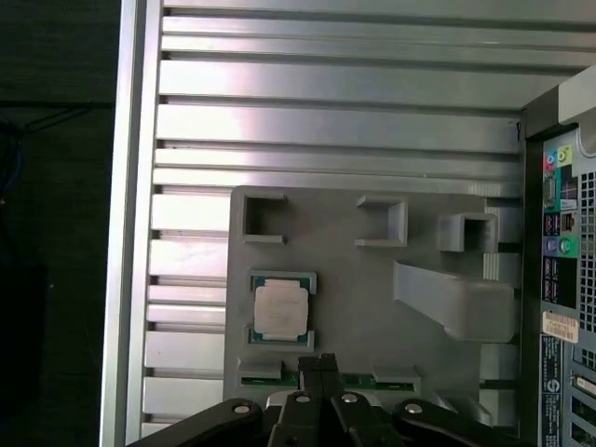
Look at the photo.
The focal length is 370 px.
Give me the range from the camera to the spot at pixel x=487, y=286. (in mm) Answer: 176
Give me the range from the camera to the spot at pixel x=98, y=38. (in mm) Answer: 1206
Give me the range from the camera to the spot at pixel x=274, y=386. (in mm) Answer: 290
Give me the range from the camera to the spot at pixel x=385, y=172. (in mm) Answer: 325
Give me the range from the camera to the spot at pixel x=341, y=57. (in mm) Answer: 328
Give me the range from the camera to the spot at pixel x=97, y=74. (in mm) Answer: 1201
